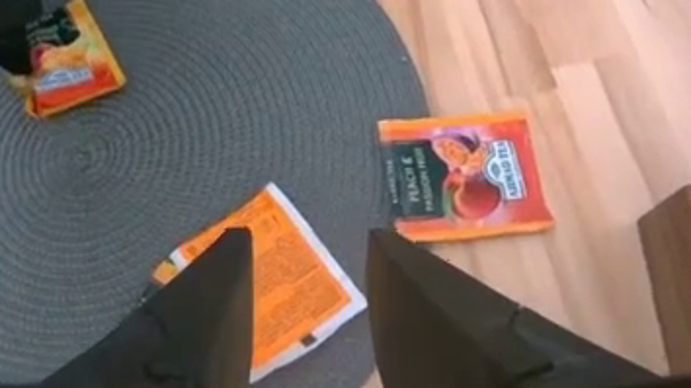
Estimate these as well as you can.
What's the minimum gripper opening that fits around the orange tea packet seen at x=461, y=162? Round it. Don't use digits.
=> Three inches
Camera distance of the orange tea packet seen at x=461, y=162? Round it. Don't use digits.
=> Thirteen inches
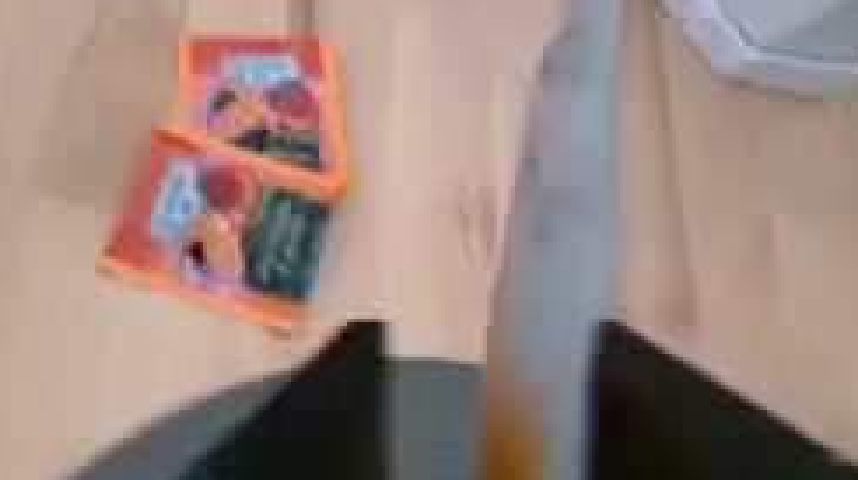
Camera distance of the orange tea packet seen at x=222, y=222? Round it. Don't use digits.
=> Seventeen inches
